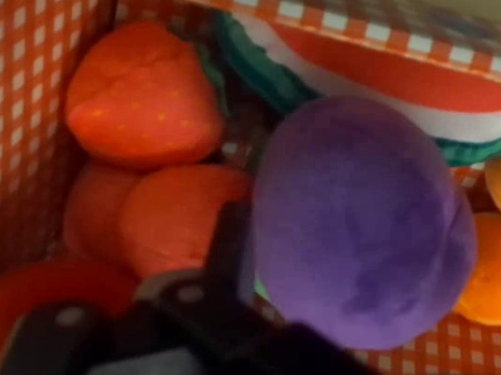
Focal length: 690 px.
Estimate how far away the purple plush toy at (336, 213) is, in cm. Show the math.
Real size ≈ 7.3 cm
Opposite edges: (255, 174), (469, 277)
Apparent size = √((469 - 255)² + (277 - 174)²) = 237 px
Distance from the camera = focal length · real size / apparent size = 690 · 7.3 / 237 = 21.3 cm
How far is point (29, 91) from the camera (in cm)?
22.5
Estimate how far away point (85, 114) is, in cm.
23.3
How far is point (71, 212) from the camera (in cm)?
26.4
